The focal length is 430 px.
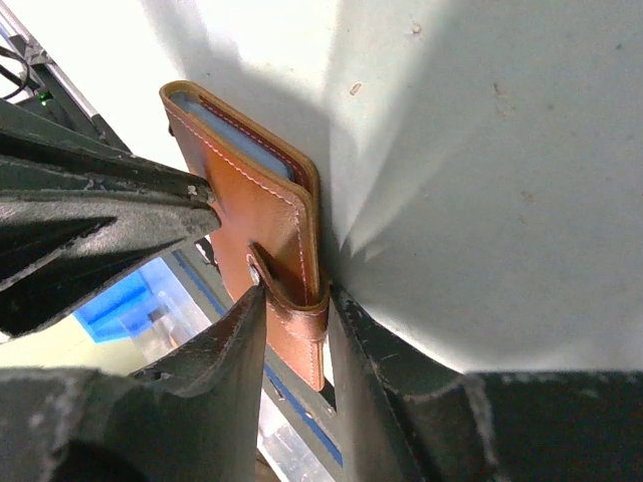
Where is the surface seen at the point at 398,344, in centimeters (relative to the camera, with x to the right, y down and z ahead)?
(1.6, 2.2, 9.3)

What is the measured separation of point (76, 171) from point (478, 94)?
118 millimetres

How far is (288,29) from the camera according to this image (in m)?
0.095

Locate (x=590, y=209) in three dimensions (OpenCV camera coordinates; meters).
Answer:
(0.039, -0.005, 0.065)

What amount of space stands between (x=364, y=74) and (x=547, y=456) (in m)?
0.072

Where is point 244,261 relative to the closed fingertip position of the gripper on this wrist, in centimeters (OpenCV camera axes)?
(-2.1, -1.0, 1.2)

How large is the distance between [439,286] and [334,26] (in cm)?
6.1

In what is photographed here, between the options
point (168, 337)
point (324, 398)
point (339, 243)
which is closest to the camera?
point (339, 243)

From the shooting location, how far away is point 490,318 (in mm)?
95

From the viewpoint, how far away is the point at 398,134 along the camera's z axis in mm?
87

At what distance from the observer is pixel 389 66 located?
0.079 m

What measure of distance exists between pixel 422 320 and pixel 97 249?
0.110 metres

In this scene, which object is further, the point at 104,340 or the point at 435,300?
the point at 104,340

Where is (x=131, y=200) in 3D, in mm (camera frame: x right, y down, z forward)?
(-61, -13, 134)

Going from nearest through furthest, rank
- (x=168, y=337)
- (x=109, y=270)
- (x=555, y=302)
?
(x=555, y=302) < (x=109, y=270) < (x=168, y=337)

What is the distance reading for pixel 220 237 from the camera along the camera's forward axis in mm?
172

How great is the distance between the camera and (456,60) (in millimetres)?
69

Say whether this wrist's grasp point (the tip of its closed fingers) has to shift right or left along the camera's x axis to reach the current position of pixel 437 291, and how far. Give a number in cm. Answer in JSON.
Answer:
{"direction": "right", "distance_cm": 3.6}

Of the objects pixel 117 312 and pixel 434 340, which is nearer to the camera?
pixel 434 340

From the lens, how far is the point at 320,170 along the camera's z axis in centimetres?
11.5

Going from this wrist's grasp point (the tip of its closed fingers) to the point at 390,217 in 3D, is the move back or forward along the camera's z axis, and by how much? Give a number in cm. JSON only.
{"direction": "back", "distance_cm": 4.6}

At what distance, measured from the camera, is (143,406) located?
0.128ft

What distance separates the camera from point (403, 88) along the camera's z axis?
8.0 centimetres

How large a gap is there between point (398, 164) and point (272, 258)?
6.0 cm

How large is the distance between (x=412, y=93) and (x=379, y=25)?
1.3 cm

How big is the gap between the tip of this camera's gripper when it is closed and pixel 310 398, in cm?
12.5

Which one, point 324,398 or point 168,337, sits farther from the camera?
point 168,337
